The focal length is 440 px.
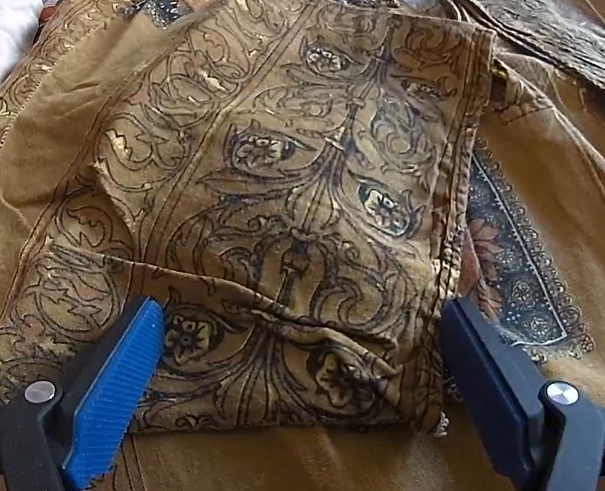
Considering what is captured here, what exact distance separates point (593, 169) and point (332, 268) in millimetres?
120

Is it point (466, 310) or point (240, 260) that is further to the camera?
point (240, 260)

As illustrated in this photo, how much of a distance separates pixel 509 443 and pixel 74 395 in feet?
0.266

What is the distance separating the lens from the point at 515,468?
0.209ft

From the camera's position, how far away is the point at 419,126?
0.161 m

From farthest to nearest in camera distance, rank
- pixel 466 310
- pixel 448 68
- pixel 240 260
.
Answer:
1. pixel 448 68
2. pixel 240 260
3. pixel 466 310

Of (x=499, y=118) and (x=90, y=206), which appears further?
(x=499, y=118)

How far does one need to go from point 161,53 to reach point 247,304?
9.9 centimetres

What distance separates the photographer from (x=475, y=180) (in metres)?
0.156

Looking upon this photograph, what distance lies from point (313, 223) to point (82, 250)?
6.8 cm

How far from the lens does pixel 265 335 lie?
0.114m

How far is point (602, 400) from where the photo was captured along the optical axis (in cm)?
10.7

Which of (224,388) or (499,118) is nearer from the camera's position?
(224,388)

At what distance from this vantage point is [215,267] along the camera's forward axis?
0.396 ft

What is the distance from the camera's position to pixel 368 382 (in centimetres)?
10.5

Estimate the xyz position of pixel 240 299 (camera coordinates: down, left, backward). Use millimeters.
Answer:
(15, 16, -115)

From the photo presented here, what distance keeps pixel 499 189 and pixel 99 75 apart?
16.1 cm

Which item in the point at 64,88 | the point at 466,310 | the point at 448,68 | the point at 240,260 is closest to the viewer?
the point at 466,310

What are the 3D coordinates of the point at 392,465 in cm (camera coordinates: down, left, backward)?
(5.7, -2.3, -10.1)

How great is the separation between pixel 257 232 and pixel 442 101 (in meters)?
0.103

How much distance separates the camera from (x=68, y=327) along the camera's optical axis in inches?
4.09

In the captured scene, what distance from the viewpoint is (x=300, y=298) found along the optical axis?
0.379 feet

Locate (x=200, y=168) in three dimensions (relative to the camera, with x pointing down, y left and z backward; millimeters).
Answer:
(-24, 32, -134)
